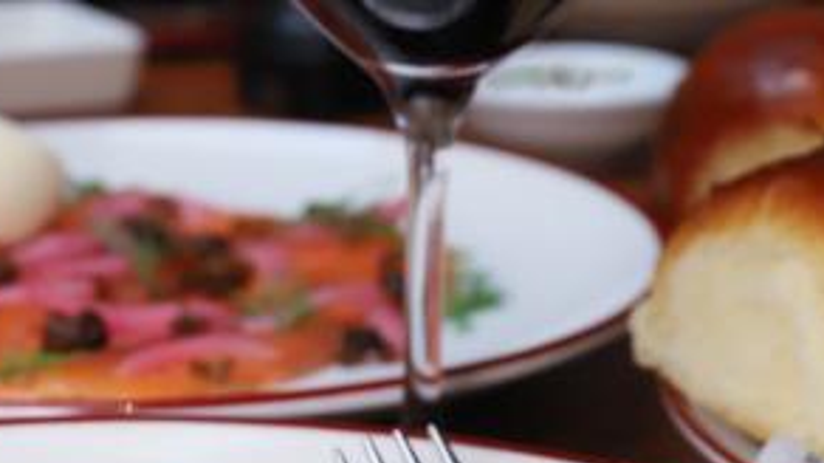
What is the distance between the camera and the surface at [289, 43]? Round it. 102 cm
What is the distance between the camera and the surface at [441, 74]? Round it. 63 cm
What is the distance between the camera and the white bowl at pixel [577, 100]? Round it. 93 cm
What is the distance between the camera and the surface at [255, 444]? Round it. 60 cm
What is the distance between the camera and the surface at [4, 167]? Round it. 82 cm
